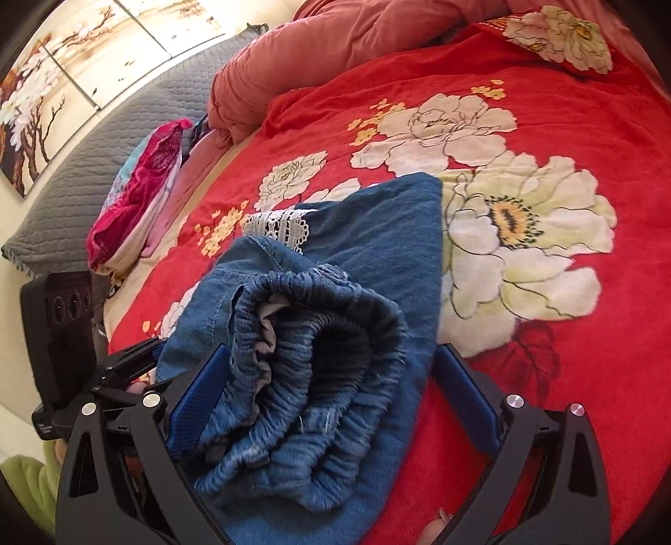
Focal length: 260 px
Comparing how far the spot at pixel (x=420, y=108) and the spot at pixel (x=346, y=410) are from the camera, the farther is the spot at pixel (x=420, y=108).
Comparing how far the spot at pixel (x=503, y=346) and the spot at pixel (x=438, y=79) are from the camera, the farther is the spot at pixel (x=438, y=79).
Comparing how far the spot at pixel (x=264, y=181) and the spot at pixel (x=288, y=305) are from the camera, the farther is the spot at pixel (x=264, y=181).
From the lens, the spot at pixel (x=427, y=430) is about 0.084 m away.
